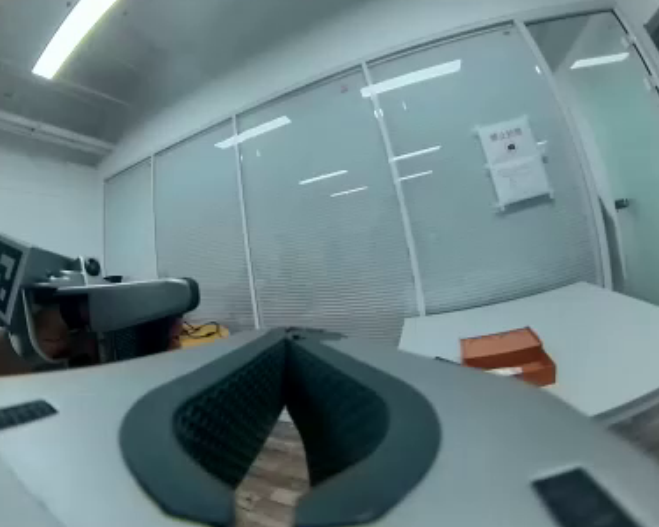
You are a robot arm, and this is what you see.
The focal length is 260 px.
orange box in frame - 1
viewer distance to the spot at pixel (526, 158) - 1.27 m
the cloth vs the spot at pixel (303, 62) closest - Not in the image
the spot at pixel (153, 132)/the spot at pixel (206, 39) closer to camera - The spot at pixel (206, 39)
